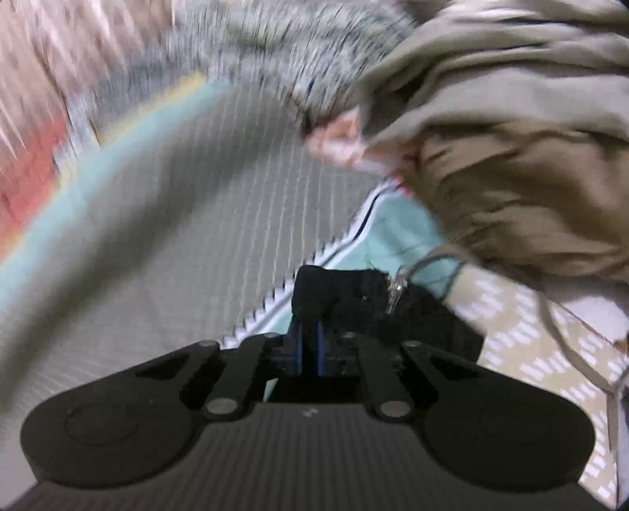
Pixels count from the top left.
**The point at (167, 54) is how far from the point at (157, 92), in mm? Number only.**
334

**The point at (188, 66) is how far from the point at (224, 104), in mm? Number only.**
282

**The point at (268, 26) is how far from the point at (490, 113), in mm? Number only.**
446

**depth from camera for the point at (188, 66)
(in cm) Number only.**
44.6

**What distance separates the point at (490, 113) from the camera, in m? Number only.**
0.128

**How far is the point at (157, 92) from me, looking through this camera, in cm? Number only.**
37.7

